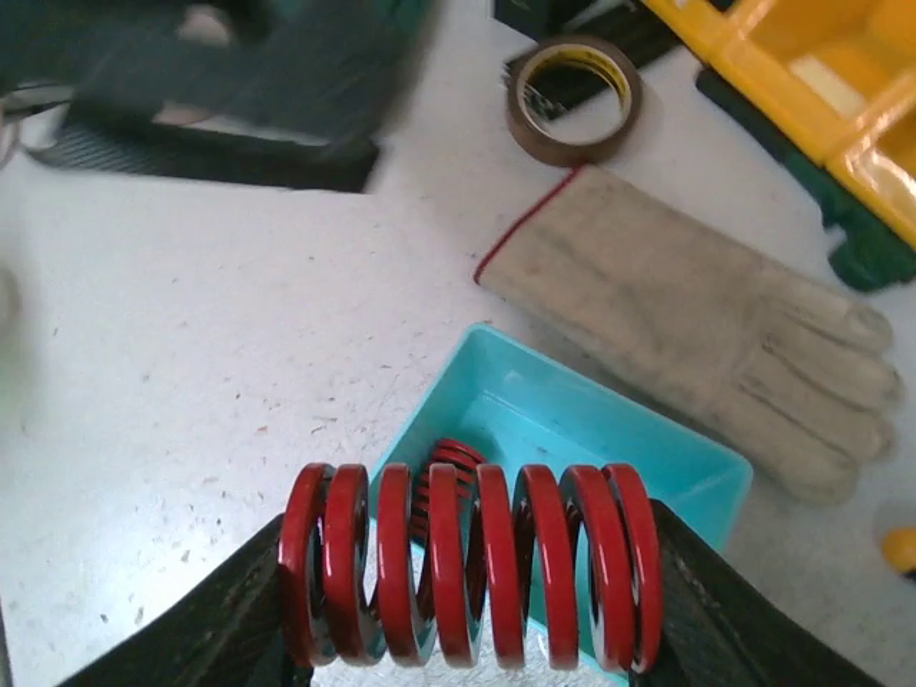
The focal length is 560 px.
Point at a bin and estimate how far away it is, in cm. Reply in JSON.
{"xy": [616, 430], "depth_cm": 28.0}
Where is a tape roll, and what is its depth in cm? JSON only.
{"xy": [573, 99], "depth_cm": 42.5}
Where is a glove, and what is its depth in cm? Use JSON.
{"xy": [687, 308], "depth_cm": 33.6}
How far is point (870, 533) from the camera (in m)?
0.294
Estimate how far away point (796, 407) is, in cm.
30.7
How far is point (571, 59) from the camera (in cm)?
42.0
